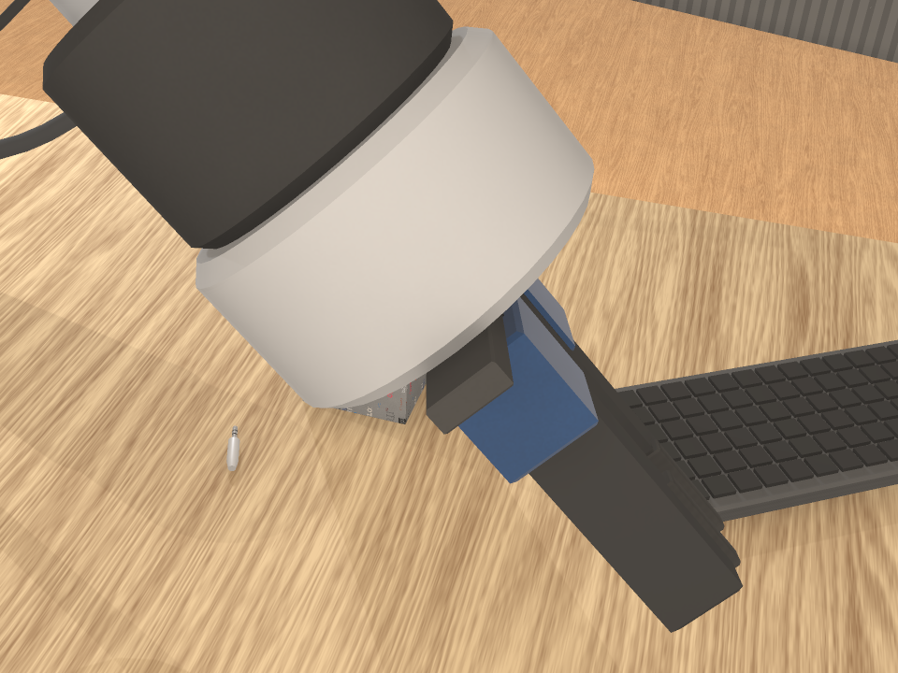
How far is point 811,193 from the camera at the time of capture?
9.305 feet

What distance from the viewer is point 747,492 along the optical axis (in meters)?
0.734

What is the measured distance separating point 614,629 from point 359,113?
50.8cm

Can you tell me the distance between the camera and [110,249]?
0.953 metres

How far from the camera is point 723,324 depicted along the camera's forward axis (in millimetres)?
911

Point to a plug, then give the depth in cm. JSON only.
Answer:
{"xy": [233, 450], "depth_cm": 75.0}

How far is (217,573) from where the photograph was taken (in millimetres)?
674

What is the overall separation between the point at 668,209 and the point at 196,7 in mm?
899

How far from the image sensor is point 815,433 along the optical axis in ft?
2.572

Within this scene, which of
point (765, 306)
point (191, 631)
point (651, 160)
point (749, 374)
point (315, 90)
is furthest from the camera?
point (651, 160)

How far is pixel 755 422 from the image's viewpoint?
0.787 metres

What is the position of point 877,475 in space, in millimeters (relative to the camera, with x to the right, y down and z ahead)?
(280, 91, 755)

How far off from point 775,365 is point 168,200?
69.5cm

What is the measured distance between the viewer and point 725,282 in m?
0.961

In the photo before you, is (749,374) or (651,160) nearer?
(749,374)

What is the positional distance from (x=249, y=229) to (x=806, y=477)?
0.604 meters

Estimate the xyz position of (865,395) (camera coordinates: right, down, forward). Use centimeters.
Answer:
(29.4, 4.2, 81.7)

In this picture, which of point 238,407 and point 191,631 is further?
point 238,407
